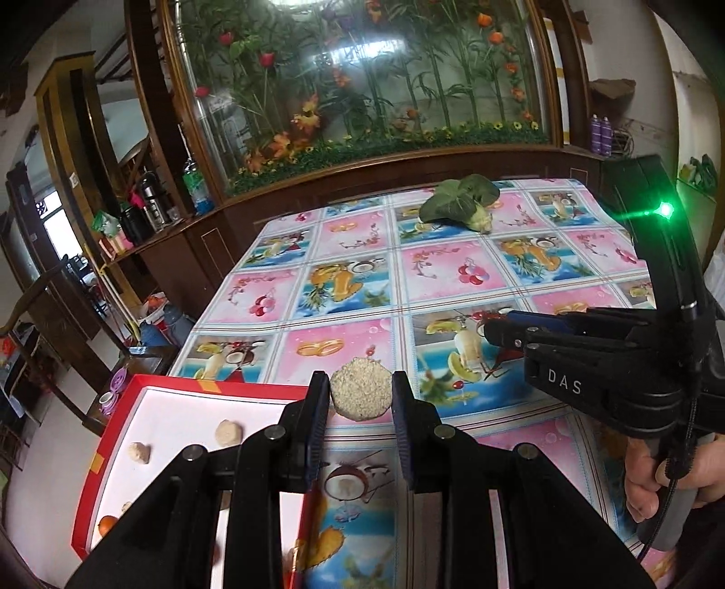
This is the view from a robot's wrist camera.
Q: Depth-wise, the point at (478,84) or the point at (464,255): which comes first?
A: point at (464,255)
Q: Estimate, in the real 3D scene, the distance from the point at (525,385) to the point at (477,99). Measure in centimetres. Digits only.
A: 140.2
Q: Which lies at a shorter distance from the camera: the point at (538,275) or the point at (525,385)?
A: point at (525,385)
